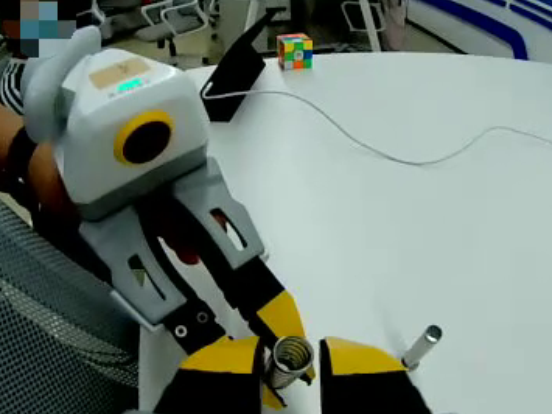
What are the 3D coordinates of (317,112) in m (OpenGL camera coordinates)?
(0.061, 0.137, -0.462)

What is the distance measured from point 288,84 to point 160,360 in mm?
469

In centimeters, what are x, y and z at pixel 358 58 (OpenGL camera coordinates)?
(17.2, 31.1, -62.4)

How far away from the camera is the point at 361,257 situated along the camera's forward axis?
0.931 ft

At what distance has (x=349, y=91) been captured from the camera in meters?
0.512

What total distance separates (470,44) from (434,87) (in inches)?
114.41

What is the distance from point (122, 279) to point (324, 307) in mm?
165

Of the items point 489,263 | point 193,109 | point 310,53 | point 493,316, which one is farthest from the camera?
point 310,53

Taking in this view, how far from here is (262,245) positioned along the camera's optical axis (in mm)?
167

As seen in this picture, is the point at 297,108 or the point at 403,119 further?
the point at 297,108

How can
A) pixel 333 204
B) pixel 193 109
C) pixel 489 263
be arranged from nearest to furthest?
pixel 193 109
pixel 489 263
pixel 333 204

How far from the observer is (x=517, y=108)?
46.8cm

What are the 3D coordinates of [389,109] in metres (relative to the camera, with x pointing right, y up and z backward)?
(0.172, 0.147, -0.462)

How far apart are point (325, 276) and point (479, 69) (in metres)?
0.643

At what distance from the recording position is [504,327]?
0.215 m

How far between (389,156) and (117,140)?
0.335m

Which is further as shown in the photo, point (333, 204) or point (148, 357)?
point (333, 204)

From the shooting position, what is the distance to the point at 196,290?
27.1 centimetres

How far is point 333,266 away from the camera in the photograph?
279 mm

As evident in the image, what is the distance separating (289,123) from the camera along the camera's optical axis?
17.53 inches

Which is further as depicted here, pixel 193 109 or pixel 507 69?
pixel 507 69

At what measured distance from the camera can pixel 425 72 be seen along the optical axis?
0.568 m

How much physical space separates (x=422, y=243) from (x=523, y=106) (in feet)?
1.455
